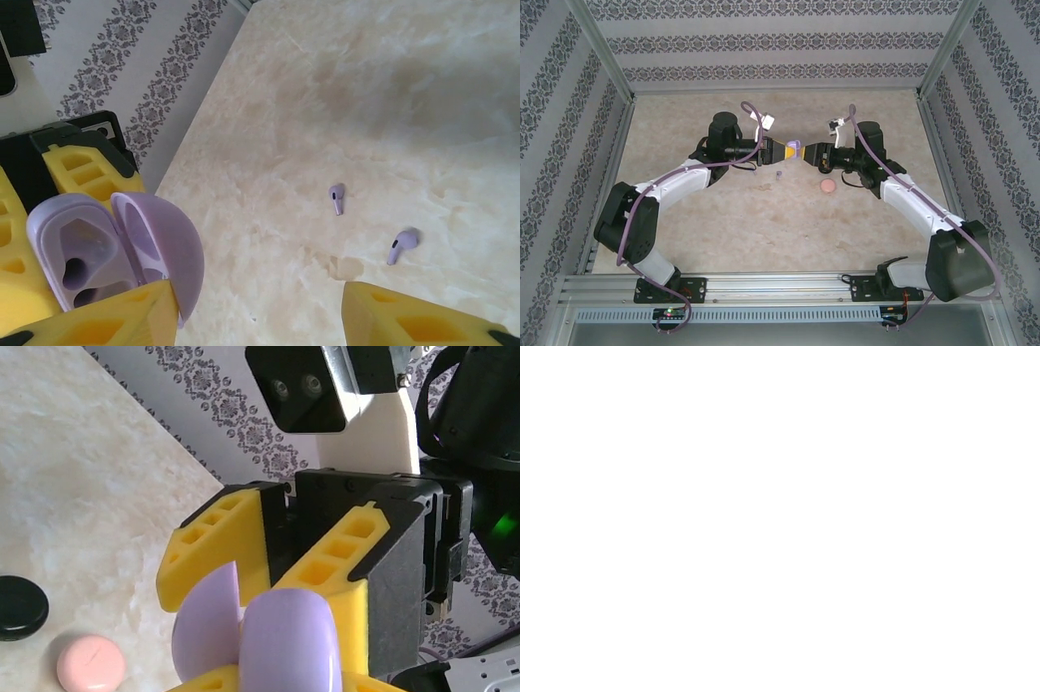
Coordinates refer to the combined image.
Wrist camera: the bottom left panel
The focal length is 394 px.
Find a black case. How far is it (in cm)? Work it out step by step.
Position in the image: (9, 607)
Opposite edges: (12, 575), (12, 640)
Size in the image = 640 − 575 = 65 px
True size ≈ 4.7 cm
Distance from the camera = focal length × true size / size in the image = 394 × 4.7 / 65 = 28.5 cm
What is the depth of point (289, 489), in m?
0.205
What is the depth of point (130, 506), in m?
0.445
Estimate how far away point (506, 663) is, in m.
0.400
